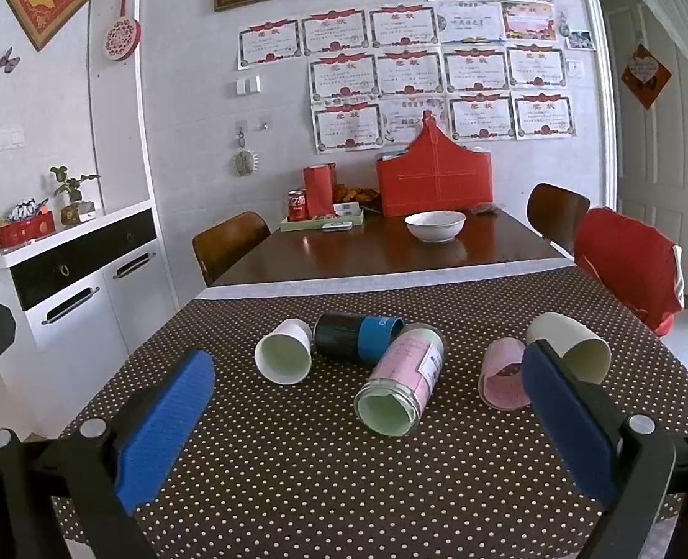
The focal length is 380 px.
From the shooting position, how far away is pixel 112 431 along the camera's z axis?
7.2cm

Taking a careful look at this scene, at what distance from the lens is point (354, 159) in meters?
1.514

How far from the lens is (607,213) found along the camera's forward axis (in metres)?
0.786

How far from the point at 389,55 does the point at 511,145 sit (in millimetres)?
629

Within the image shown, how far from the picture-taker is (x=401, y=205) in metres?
1.352

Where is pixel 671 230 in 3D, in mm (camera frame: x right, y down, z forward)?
(2054, -246, 1742)

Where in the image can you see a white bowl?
(435, 225)

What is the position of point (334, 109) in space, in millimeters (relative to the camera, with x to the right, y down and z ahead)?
(-43, -686, 1449)

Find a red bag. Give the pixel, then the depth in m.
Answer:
[433,178], 1.302 m

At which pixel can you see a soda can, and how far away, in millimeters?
(297, 205), 1414 millimeters

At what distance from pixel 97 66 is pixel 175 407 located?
6.970ft

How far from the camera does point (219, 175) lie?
1609mm

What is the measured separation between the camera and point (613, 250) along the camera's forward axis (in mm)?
730

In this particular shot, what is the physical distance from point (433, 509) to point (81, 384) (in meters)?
1.382

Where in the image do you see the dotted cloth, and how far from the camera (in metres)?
(302, 476), 0.342 metres

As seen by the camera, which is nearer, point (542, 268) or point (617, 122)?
point (542, 268)

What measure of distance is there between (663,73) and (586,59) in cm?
91.4

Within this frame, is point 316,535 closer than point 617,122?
Yes

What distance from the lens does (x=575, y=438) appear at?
74mm

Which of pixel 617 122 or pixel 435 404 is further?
pixel 617 122

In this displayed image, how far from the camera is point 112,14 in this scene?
132.8cm
